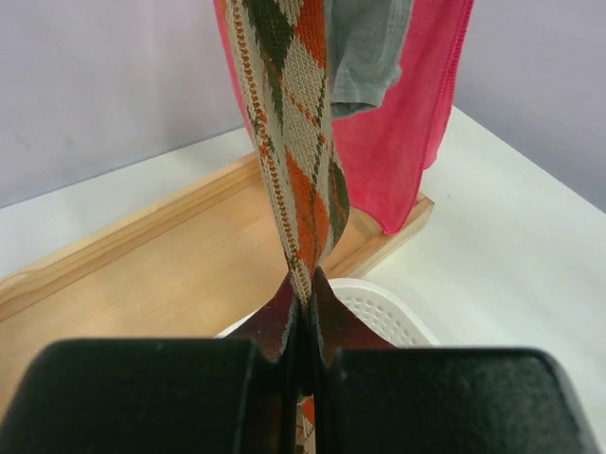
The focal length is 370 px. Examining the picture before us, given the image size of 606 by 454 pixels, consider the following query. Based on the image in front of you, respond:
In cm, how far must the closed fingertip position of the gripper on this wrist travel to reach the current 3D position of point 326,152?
5.0

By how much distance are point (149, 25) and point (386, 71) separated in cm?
44.7

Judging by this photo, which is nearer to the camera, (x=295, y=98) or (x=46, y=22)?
(x=295, y=98)

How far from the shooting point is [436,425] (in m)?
0.030

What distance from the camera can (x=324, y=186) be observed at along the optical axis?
131mm

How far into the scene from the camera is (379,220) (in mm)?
487

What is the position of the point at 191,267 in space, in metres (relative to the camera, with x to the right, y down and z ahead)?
(-0.150, 0.050, 0.476)

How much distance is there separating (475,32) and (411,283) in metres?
0.522

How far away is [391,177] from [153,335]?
1.088 ft

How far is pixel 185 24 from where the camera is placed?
518 millimetres

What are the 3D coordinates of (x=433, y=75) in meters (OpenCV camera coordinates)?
(0.117, -0.143, 0.344)

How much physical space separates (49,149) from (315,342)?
0.600 m

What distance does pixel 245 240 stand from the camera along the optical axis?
50.7 centimetres

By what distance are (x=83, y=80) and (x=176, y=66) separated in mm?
127

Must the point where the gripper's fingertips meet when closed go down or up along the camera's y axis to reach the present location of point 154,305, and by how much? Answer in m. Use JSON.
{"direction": "down", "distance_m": 0.073}

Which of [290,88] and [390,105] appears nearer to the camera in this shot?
[290,88]

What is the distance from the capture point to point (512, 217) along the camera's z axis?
56.6 centimetres

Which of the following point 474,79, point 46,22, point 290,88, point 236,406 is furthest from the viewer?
point 474,79

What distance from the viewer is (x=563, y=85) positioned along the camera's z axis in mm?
608

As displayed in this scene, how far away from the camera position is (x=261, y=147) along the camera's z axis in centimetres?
9.6

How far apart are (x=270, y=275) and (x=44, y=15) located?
15.95 inches

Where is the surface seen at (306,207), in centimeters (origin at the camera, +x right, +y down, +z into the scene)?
(-0.1, -0.7, 11.8)

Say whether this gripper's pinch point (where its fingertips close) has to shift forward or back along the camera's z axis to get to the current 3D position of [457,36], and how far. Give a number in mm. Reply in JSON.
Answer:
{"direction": "forward", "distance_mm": 162}

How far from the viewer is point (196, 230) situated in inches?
20.15

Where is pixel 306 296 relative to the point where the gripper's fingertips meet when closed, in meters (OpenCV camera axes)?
(0.001, 0.002, -0.037)

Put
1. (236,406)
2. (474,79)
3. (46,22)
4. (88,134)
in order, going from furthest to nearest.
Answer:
1. (474,79)
2. (88,134)
3. (46,22)
4. (236,406)

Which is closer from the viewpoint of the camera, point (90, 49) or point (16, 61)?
point (16, 61)
